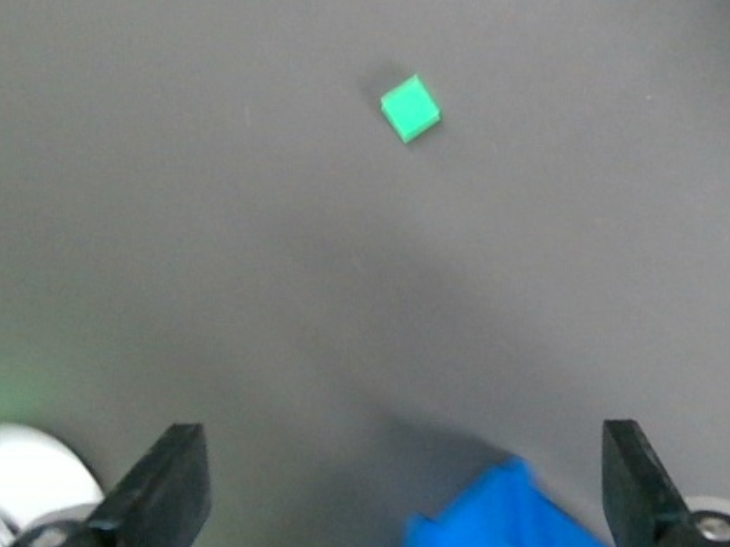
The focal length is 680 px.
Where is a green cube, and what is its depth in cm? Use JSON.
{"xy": [412, 108], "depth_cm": 55.4}
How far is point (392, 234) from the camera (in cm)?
60.3
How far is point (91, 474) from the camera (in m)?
0.667
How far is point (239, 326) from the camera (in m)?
0.626
